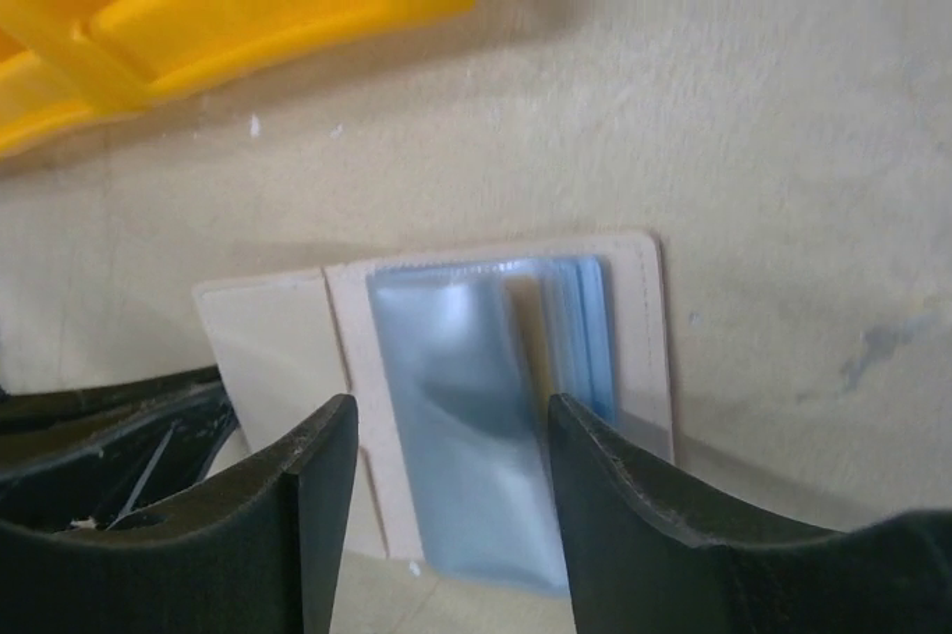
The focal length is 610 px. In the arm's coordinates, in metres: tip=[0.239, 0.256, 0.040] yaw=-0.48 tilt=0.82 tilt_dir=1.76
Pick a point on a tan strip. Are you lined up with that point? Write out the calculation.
Tan strip: at (528, 314)
Going straight down, the gripper lands at: (485, 387)
Offset right in the picture ≈ 0.010 m
Offset up in the picture ≈ 0.021 m
Picture right, in the arm's axes = (cos(yaw), sin(yaw)) = (cos(-0.48), sin(-0.48)) = (0.887, -0.462)
Picture up, in the arm's axes = (-sin(yaw), cos(yaw)) = (0.462, 0.887)
Move = offset right × picture right + offset up × picture up = 0.010 × (0.887, -0.462) + 0.021 × (0.462, 0.887) = (0.019, 0.014) m
Goal = tip + move = (0.239, 0.256) + (0.019, 0.014) = (0.258, 0.270) m
Length of the move = √(0.019² + 0.014²) = 0.024 m
Lined up (within 0.02 m)? 0.024 ≥ 0.02, so no
